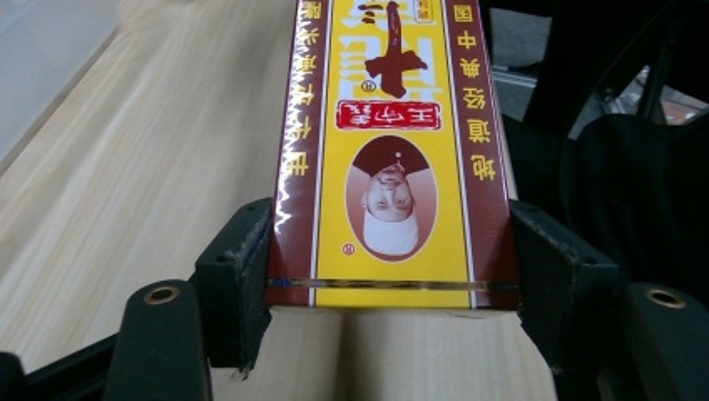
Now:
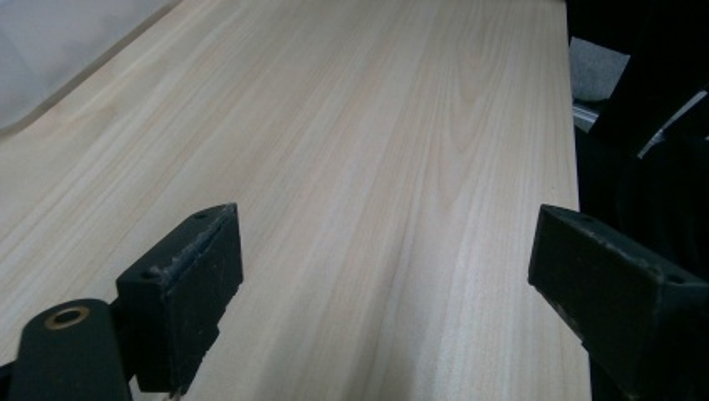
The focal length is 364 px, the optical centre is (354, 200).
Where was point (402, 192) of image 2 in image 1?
hidden
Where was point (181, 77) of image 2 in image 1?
[88, 182]
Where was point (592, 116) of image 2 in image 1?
[528, 81]
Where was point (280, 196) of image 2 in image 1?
hidden
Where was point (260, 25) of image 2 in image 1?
[167, 99]
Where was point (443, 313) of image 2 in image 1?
[411, 385]
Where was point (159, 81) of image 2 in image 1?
[64, 192]
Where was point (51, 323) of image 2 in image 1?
on the gripper
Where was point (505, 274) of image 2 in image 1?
[465, 323]
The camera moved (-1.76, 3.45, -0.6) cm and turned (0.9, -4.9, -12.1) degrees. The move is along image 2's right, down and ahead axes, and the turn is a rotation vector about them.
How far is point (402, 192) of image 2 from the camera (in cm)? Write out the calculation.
In image 1: hidden, so can't triangulate
Estimated depth ≈ 17.6 cm
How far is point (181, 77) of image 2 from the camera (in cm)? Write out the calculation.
In image 1: (88, 182)
Lens distortion: small
With the camera's turn undone = (88, 182) rotated by (-0.9, 4.9, 12.1) degrees = (142, 139)
Parallax in y = 139 - 77 = 62 px
Pixels from centre = 139 - 200 = -61 px
Depth = (focal length × move down - pixels from centre × move ahead) / parallax = (364 × 3.45 - (-61) × (-0.6)) / 62 = (1255.8 - 36.6) / 62 = 1219.2 / 62 = 19.7 cm
